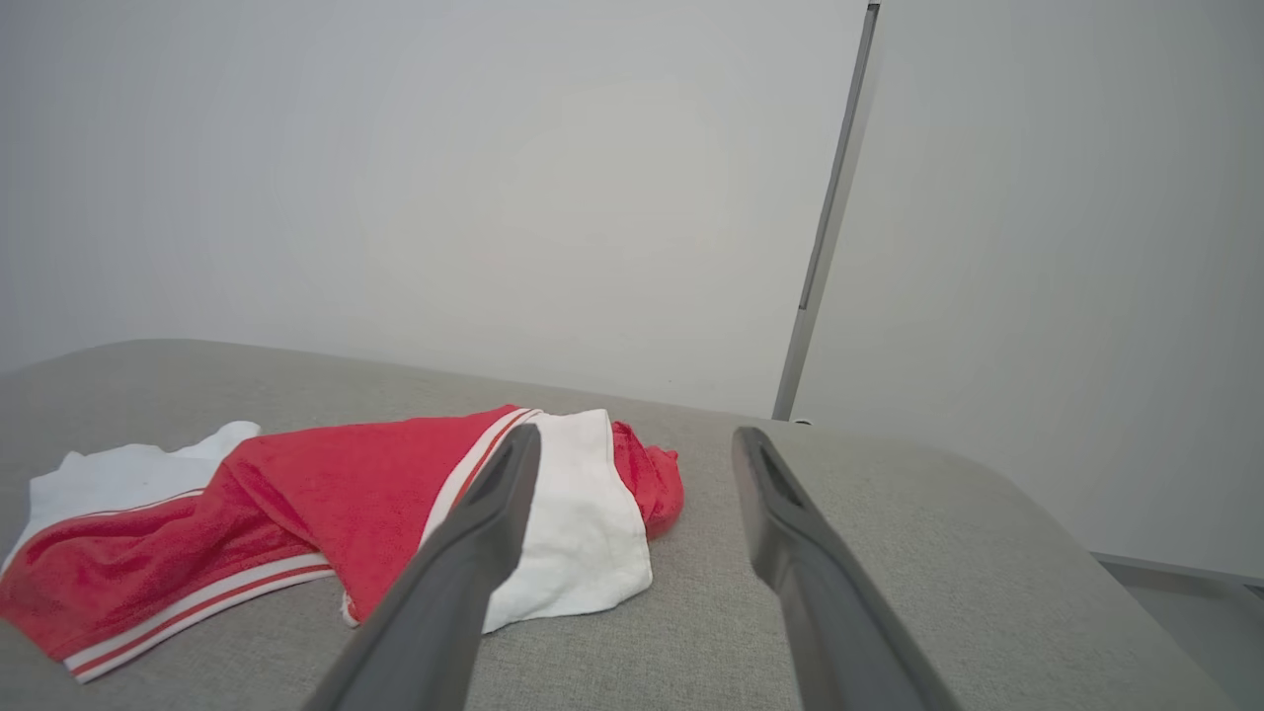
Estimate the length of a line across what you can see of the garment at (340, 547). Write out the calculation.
Physical size: about 10.8 cm
Edge pixels: (326, 428), (350, 621)
Size in the image = sqrt((350 - 326)^2 + (621 - 428)^2) = 194 px
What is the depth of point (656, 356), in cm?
78.1
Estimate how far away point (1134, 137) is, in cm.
62.0
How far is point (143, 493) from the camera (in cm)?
29.3
